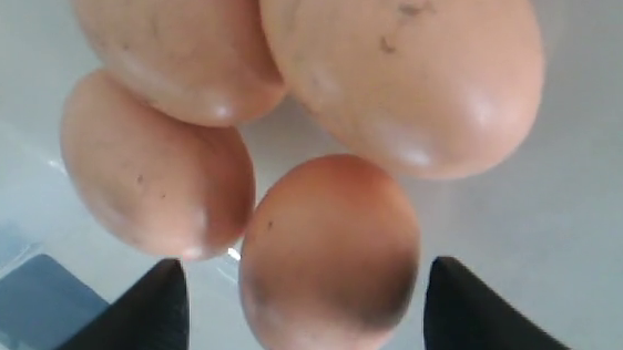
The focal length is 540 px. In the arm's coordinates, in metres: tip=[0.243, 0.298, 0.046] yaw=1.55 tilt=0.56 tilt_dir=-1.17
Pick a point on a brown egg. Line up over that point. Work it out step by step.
Brown egg: at (333, 242)
Going straight down, the gripper lands at: (302, 297)
Gap right in the image ~ 0.005 m
Gap up in the image ~ 0.016 m
Image right, in the arm's axes = (cos(yaw), sin(yaw)) = (cos(1.55), sin(1.55)) = (0.021, 1.000)
Image up, in the arm's axes = (-sin(yaw), cos(yaw)) = (-1.000, 0.021)
Move = gap right * image right + gap up * image up = 0.005 * (0.021, 1.000) + 0.016 * (-1.000, 0.021) = (-0.016, 0.005) m
New position = tip + move = (0.243, 0.298) + (-0.016, 0.005) = (0.227, 0.303) m
Length of the move = sqrt((-0.016)**2 + 0.005**2) = 0.017 m
Lined up already (within 0.02 m)? 0.017 < 0.02, so yes
